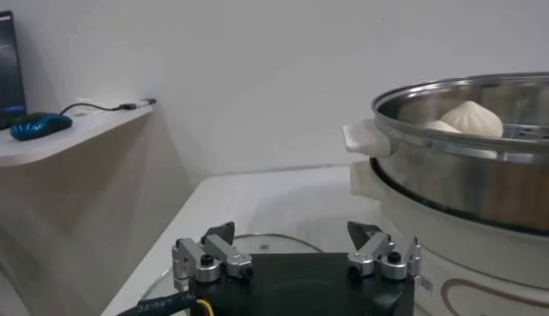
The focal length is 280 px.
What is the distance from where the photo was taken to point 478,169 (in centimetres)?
21.2

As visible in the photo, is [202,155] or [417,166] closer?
[417,166]

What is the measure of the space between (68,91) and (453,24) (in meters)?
0.906

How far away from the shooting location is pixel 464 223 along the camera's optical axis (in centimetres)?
23.3

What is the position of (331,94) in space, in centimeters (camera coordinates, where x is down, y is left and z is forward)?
(-15.2, -12.4, 64.4)

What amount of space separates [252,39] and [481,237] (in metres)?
0.553

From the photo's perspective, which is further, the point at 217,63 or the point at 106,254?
the point at 106,254

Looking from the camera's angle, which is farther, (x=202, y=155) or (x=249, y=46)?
(x=202, y=155)

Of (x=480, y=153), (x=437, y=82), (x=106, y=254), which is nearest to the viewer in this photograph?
(x=480, y=153)

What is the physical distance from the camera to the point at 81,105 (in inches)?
22.23

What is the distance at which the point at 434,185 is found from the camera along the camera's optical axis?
9.66 inches

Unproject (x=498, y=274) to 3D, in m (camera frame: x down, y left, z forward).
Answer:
(0.097, -0.189, 0.237)

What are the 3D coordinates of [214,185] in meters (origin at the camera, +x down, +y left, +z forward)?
(0.062, 0.157, 0.700)

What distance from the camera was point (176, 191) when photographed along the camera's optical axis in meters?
0.788

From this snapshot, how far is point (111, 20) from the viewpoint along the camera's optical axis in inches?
24.94

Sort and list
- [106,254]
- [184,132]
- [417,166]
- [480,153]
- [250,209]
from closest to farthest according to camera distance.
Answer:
[480,153] < [417,166] < [250,209] < [184,132] < [106,254]

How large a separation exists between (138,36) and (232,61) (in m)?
0.225

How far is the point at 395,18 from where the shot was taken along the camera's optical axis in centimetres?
56.9

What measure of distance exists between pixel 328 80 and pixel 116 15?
501 mm

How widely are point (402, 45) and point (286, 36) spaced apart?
0.803 ft

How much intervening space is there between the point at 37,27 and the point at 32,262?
774 mm

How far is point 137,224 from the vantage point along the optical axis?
0.846 m

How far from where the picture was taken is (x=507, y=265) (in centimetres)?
23.0
